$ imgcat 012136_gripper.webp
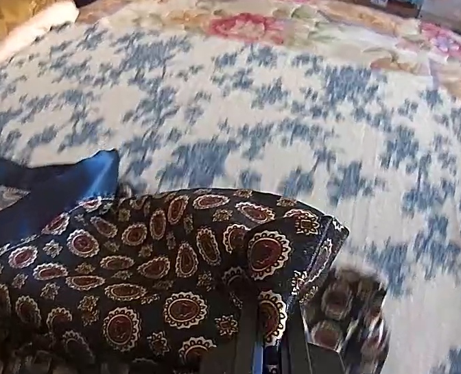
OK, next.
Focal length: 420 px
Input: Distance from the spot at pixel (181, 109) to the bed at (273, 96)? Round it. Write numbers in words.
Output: three inches
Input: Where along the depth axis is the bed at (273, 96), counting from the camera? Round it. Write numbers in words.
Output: sixteen inches
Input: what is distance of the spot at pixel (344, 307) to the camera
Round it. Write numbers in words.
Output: seven inches
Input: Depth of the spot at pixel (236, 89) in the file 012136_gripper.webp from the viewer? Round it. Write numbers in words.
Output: sixteen inches
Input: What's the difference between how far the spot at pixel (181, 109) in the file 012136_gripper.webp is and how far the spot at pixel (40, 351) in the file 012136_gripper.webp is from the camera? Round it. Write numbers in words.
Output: nine inches
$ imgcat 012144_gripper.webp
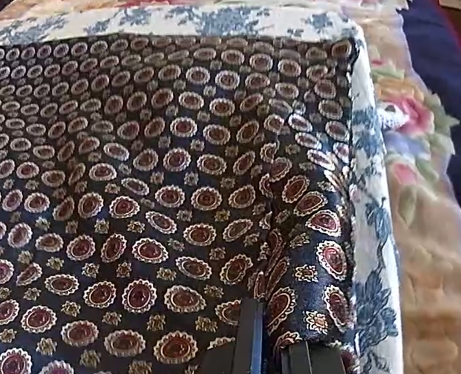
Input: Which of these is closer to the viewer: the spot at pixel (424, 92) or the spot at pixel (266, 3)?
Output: the spot at pixel (424, 92)
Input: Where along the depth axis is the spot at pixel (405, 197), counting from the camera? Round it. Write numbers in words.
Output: twenty-four inches
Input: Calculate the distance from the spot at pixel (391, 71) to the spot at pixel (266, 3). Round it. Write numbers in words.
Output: twenty inches
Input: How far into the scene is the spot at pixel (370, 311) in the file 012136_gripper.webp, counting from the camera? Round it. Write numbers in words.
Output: seven inches
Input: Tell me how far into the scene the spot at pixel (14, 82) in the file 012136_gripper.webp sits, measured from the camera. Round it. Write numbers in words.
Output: seventeen inches
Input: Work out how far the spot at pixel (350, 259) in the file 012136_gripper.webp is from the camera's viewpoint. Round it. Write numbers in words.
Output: ten inches
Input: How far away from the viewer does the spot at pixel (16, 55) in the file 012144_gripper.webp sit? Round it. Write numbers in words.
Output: fifteen inches
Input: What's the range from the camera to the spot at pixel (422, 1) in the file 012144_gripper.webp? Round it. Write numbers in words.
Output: fifty inches
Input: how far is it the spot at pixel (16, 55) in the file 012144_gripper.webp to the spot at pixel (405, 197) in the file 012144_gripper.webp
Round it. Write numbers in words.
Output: twenty-two inches
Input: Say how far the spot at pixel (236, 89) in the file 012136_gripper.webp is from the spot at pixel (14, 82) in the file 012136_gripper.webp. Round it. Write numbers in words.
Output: ten inches
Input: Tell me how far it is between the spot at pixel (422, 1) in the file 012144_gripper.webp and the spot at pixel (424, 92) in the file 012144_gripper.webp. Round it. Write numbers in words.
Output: twenty-six inches
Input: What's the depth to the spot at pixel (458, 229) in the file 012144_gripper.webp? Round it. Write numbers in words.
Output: twenty-one inches
